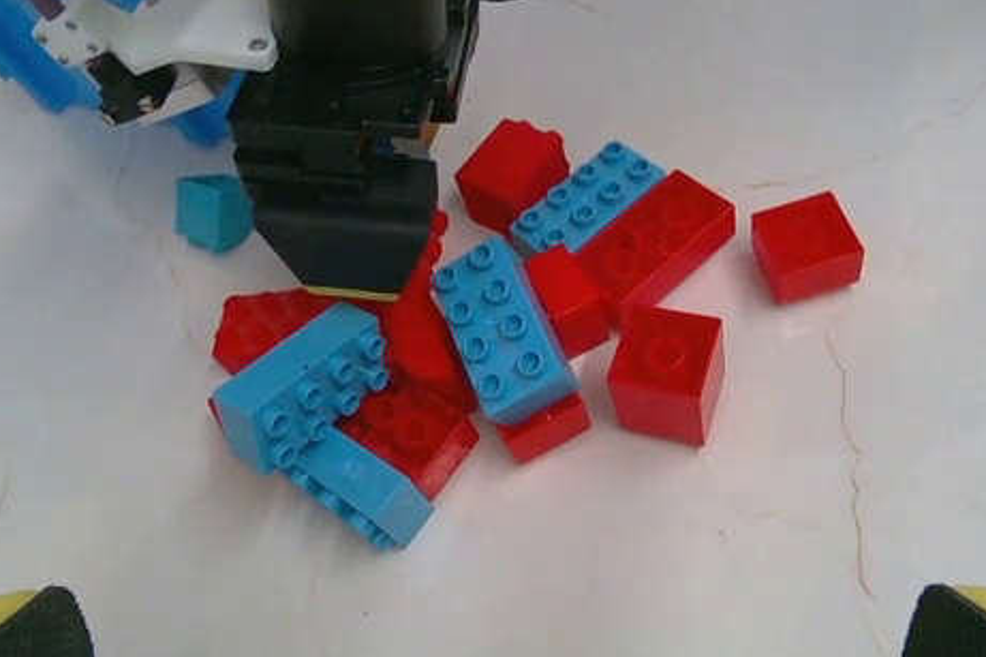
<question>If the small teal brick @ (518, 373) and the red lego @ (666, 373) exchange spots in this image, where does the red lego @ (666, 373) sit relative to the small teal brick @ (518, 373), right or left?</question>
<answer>left</answer>
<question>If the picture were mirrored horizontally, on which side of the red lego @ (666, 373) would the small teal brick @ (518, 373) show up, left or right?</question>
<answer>right</answer>
